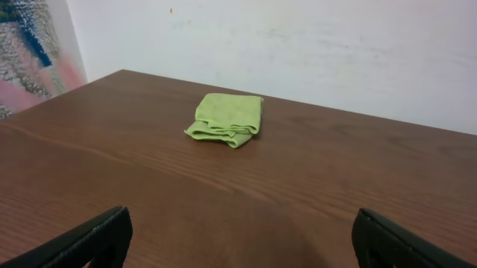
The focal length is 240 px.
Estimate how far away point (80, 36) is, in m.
0.773
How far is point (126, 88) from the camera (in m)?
0.610
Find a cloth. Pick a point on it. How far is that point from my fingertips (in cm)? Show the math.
Where the fingertips would meet: at (237, 220), depth ≈ 9.5 cm
Cloth: at (225, 117), depth ≈ 44.6 cm
Ahead = object depth - fingertip depth = 44.6 - 9.5 = 35.1 cm
Right of the fingertips ≈ -2.5 cm
Down from the fingertips ≈ -6.4 cm
Total distance = √(ahead² + right² + down²) = √(35.1² + (-2.5)² + (-6.4)²) = 35.8 cm
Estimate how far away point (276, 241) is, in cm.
27.8
